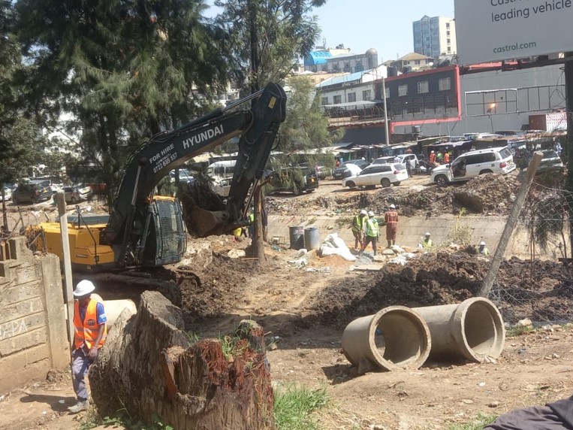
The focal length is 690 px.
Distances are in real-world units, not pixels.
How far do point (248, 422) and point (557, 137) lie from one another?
9029 mm

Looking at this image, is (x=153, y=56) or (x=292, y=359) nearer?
(x=292, y=359)

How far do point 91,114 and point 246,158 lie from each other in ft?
23.4

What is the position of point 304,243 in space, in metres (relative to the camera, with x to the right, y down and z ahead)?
(0.56, 0.92, 21.87)

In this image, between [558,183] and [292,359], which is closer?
[292,359]

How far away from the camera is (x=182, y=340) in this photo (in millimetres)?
5874

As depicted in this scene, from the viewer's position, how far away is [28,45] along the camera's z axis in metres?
17.6

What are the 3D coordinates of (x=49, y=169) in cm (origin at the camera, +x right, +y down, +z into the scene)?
(-1036, -199, 2929)

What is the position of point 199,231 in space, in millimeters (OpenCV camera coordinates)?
(-1704, 330, 13323)

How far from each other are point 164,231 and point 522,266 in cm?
674

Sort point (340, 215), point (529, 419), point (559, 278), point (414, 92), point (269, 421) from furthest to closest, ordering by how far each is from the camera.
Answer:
1. point (414, 92)
2. point (340, 215)
3. point (559, 278)
4. point (269, 421)
5. point (529, 419)

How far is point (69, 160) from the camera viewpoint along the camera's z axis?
18.8 m

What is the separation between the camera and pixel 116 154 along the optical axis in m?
17.7

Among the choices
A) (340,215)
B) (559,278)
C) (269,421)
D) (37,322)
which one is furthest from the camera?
(340,215)

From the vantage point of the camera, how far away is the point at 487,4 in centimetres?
1408

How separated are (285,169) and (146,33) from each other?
5.69 m

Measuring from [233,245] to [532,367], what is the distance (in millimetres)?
15525

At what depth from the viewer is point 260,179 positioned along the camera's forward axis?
39.8ft

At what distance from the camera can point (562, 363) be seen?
7.98m

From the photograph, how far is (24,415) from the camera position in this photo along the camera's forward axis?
303 inches

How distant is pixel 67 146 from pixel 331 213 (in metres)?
12.6

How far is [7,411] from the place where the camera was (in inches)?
309

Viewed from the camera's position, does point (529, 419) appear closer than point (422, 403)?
Yes
